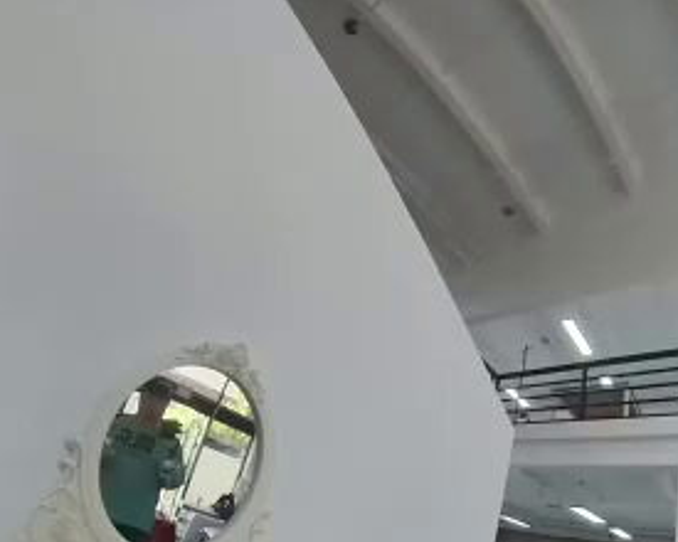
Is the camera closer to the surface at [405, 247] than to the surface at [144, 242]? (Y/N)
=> N
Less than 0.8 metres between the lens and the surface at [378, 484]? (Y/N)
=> N
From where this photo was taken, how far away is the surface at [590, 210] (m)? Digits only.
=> 4.99
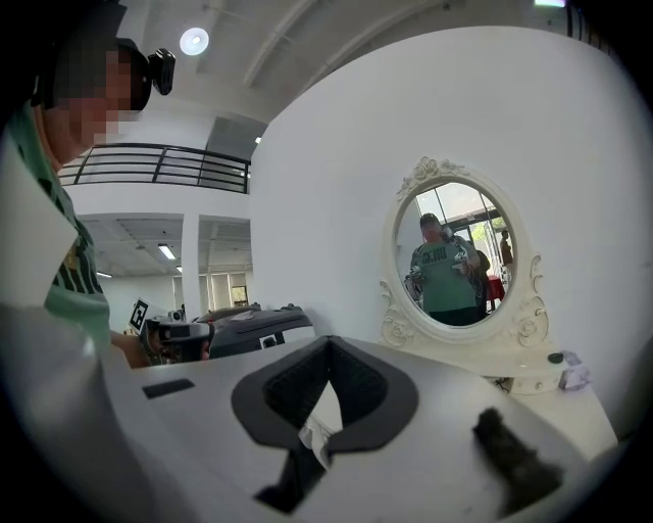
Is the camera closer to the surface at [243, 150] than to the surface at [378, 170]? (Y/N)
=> N
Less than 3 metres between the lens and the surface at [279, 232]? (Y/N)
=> Y
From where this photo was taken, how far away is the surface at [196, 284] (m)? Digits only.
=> 1.62
